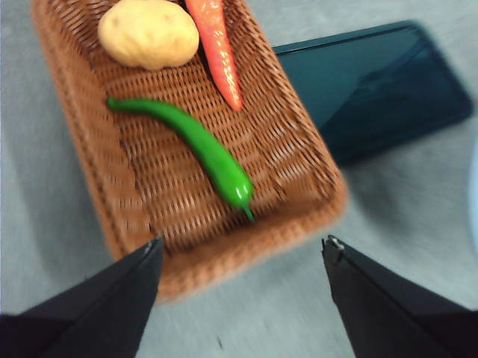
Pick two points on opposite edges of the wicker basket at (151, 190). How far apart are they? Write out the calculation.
Actual size ≈ 19.6 cm
Edge pixels: (79, 158), (290, 86)
Apparent size = √((290 - 79)² + (158 - 86)²) = 223 px
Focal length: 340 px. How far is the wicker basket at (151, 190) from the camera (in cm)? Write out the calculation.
Distance from the camera = focal length × actual size / apparent size = 340 × 19.6 / 223 = 29.9 cm
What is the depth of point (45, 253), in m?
0.283
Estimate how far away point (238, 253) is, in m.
0.251
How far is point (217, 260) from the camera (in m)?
0.248
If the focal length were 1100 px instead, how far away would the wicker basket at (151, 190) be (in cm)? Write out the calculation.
Distance from the camera = focal length × actual size / apparent size = 1100 × 19.6 / 223 = 96.7 cm
